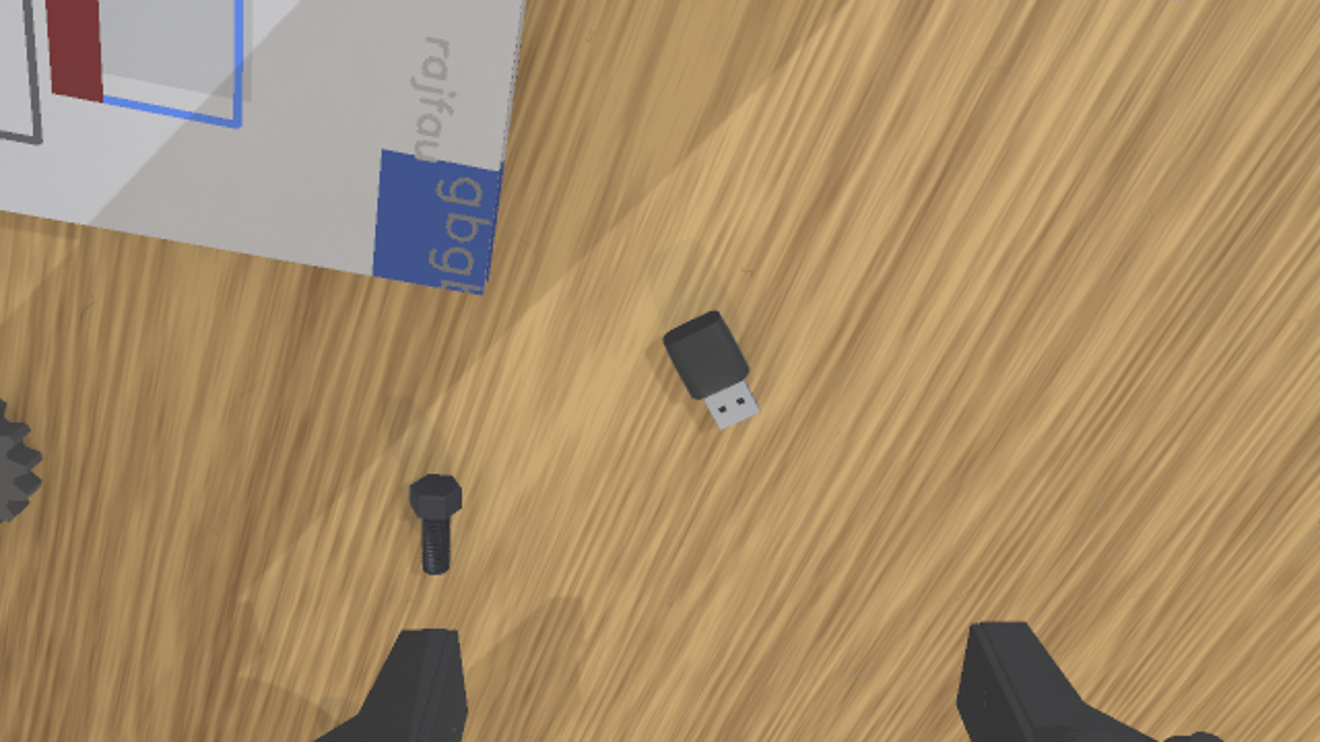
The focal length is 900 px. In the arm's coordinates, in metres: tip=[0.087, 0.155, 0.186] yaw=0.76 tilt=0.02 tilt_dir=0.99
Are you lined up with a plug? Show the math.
Plug: at (712, 367)
Spot straight below the gripper: (677, 377)
Gap right in the image ~ 0.008 m
Gap up in the image ~ 0.007 m
Image right, in the arm's axes = (cos(yaw), sin(yaw)) = (cos(0.76), sin(0.76)) = (0.725, 0.689)
Image up, in the arm's axes = (-sin(yaw), cos(yaw)) = (-0.689, 0.725)
Move = gap right * image right + gap up * image up = 0.008 * (0.725, 0.689) + 0.007 * (-0.689, 0.725) = (0.001, 0.011) m
Target = tip + move = (0.087, 0.155) + (0.001, 0.011) = (0.088, 0.166) m
Length of the move = sqrt(0.001**2 + 0.011**2) = 0.011 m
Lined up (within 0.02 m)? 0.011 < 0.02, so yes
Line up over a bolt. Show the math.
Bolt: at (436, 524)
Spot straight below the gripper: (677, 377)
Gap right in the image ~ -0.068 m
Gap up in the image ~ -0.039 m
Image right, in the arm's axes = (cos(yaw), sin(yaw)) = (cos(0.76), sin(0.76)) = (0.725, 0.689)
Image up, in the arm's axes = (-sin(yaw), cos(yaw)) = (-0.689, 0.725)
Move = gap right * image right + gap up * image up = -0.068 * (0.725, 0.689) + (-0.039) * (-0.689, 0.725) = (-0.022, -0.075) m
Target = tip + move = (0.087, 0.155) + (-0.022, -0.075) = (0.065, 0.080) m
Length of the move = sqrt((-0.022)**2 + (-0.075)**2) = 0.078 m
Lined up already (within 0.02 m)? 0.078 >= 0.02, so no
